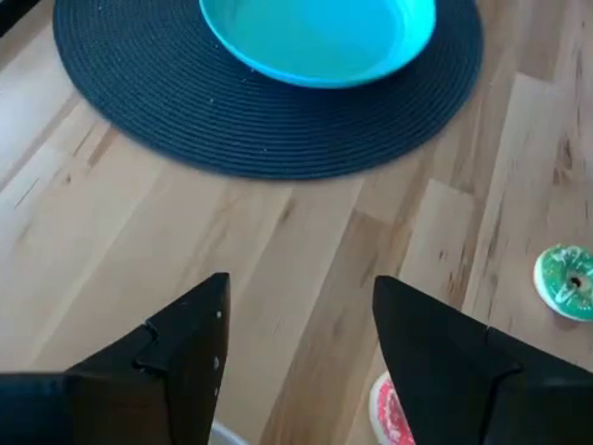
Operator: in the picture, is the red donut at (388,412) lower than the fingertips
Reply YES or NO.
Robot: YES.
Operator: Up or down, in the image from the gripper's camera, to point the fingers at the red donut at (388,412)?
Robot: down
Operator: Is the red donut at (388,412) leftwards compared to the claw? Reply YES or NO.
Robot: NO.
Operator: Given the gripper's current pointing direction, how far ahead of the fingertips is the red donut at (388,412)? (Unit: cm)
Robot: 7.2
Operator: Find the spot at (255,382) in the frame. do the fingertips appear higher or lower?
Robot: Higher.
